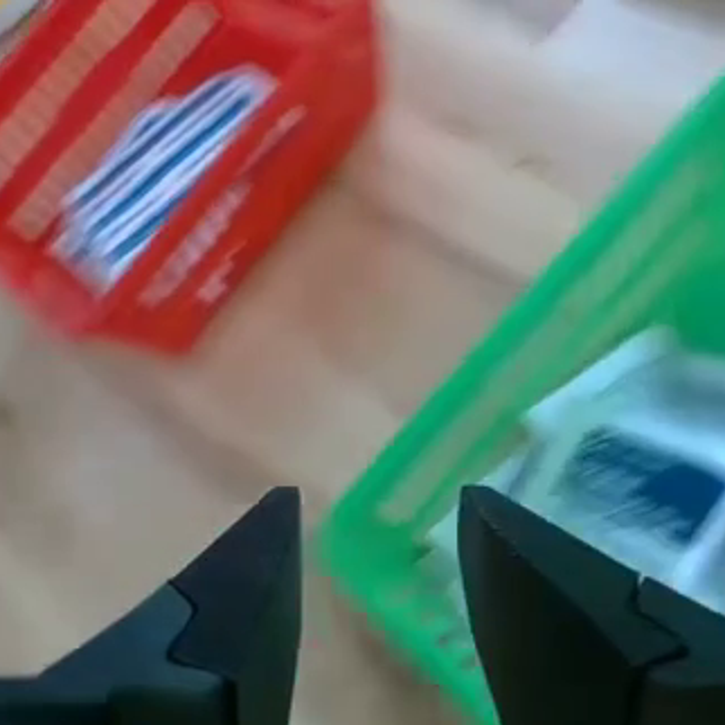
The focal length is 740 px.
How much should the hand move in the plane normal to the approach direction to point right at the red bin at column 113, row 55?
Left by 9.3 cm, up by 8.2 cm
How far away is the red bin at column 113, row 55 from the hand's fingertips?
Approx. 24.8 cm
